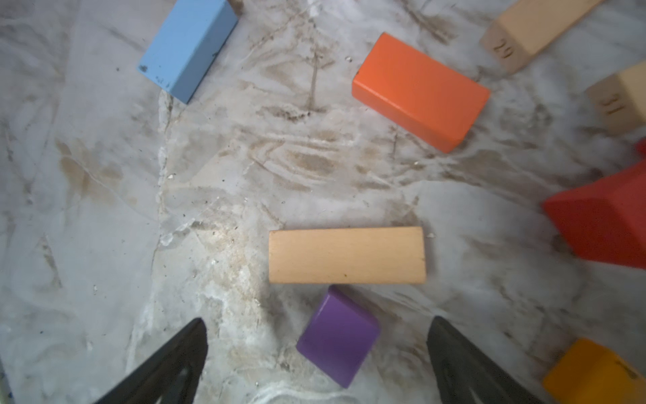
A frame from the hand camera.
1. Depth of the orange block located at <434, 101> from the viewer?
a: 51 mm
b: 109 mm
c: 23 mm
d: 11 mm
b
2. Along its longest axis, how long is the tan oblong block located at <330, 256>?
a: 295 mm
b: 187 mm
c: 75 mm
d: 118 mm
c
3. The orange block located at <434, 101>: how long?
a: 59 mm
b: 42 mm
c: 83 mm
d: 30 mm
a
4. How far does the tan oblong block located at <330, 256> lie from the point of view of this shot?
a: 76 mm
b: 53 mm
c: 111 mm
c
5. What's the z-distance of the yellow-orange block located at <575, 384> from the camera?
a: 52 mm
b: 324 mm
c: 176 mm
d: 95 mm
d
